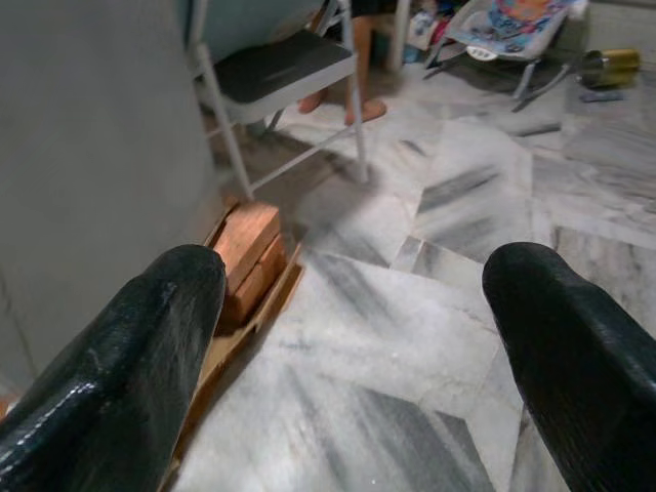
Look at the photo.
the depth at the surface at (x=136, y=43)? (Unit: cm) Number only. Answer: 49.5
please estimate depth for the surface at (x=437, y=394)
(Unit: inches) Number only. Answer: 32.5
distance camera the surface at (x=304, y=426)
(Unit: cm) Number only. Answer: 77.4
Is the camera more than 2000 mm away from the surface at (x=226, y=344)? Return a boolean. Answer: False
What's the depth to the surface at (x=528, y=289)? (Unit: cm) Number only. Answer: 8.4
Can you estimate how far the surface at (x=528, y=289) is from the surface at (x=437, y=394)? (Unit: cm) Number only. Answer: 81.8
